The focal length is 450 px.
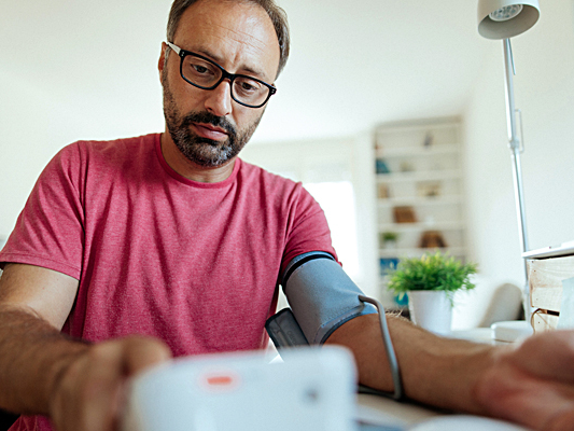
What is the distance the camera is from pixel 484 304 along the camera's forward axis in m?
2.52

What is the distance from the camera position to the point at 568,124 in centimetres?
197

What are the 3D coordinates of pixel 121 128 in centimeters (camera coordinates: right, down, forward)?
(-203, -106, 550)

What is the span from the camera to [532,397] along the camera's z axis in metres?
0.31

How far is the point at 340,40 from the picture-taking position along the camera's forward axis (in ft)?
11.9

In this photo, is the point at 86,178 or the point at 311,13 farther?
the point at 311,13

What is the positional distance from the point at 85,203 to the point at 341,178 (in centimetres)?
555

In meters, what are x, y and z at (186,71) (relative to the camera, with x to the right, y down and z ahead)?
(-0.20, -0.29, 0.91)

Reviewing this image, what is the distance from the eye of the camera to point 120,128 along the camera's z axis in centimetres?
549

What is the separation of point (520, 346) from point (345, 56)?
3856mm

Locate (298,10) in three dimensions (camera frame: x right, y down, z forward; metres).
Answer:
(0.08, -1.46, 3.18)

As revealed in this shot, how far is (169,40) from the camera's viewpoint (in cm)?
102

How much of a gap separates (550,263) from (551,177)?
6.17 feet

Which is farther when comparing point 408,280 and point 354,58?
point 354,58

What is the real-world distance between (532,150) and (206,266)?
2.32 m

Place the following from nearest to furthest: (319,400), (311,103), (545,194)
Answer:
(319,400) → (545,194) → (311,103)

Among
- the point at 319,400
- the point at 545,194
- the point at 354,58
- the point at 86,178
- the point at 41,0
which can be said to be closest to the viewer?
the point at 319,400

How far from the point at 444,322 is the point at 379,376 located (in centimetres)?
103

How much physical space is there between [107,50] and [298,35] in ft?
5.21

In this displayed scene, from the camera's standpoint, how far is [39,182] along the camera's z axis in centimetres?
83

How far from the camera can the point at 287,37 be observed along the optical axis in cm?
109

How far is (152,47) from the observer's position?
3.67m

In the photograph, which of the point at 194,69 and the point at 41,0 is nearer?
the point at 194,69
